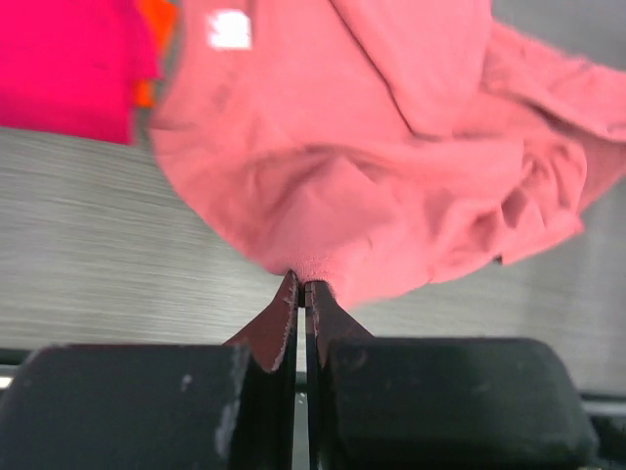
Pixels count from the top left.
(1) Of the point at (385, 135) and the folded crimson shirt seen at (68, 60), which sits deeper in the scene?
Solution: point at (385, 135)
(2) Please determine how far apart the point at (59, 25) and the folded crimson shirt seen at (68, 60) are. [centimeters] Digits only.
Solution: 2.0
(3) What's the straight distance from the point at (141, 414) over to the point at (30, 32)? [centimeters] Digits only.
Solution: 28.2
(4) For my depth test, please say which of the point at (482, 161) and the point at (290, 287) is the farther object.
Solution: point at (482, 161)
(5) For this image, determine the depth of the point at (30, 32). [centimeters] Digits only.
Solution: 22.5
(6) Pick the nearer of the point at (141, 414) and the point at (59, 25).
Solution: point at (141, 414)
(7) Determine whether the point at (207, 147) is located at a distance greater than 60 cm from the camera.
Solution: nope
